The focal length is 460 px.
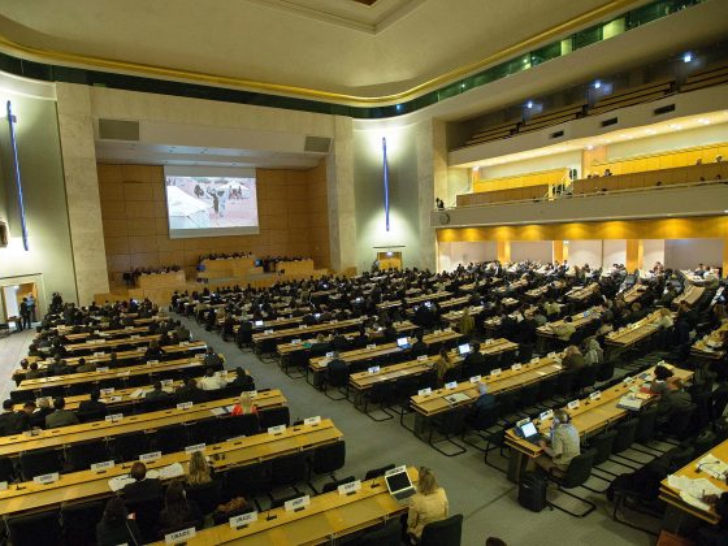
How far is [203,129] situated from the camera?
24.8 m

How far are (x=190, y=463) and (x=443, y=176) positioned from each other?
85.7 ft

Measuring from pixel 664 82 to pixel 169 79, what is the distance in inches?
933

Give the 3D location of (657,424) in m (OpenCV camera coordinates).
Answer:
(4.53, 2.34, 6.98)

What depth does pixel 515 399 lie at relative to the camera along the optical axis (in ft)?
25.7

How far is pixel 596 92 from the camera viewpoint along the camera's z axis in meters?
22.9

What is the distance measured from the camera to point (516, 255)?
29573mm

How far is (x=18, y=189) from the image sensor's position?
20.2 meters

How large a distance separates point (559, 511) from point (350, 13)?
901 inches

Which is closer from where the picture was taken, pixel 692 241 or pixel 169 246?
pixel 692 241

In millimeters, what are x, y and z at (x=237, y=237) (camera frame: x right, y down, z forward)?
(-8661, -2445, 31228)

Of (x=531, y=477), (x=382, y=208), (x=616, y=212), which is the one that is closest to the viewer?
(x=531, y=477)

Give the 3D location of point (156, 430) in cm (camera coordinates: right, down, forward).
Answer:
(-312, 238, 689)

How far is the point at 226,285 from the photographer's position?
26.6 m

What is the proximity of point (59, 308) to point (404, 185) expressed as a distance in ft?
67.6

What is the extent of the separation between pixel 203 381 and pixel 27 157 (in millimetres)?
18503

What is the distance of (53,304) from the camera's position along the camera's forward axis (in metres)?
19.9

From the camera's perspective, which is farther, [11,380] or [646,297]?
[646,297]

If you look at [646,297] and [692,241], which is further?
[692,241]

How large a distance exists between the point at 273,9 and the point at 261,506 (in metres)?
20.9

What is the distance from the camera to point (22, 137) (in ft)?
66.8

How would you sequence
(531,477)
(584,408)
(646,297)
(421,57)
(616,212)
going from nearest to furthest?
(531,477), (584,408), (646,297), (616,212), (421,57)

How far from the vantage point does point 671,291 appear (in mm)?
15449
